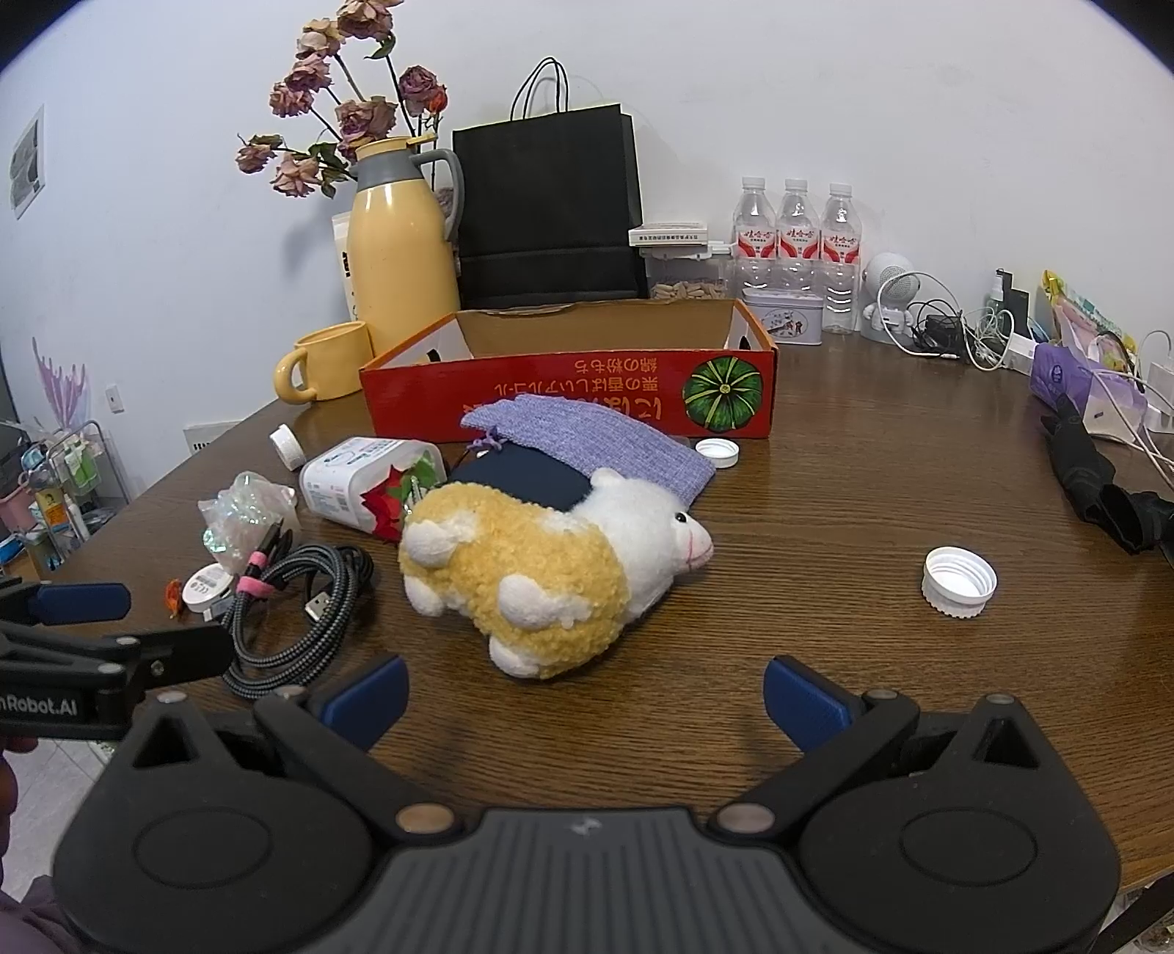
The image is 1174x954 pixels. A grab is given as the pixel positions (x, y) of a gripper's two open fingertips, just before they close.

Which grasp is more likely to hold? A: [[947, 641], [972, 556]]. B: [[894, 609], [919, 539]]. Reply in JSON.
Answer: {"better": "A", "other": "slips"}

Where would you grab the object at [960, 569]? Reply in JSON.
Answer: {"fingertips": [[902, 569], [1004, 613]]}

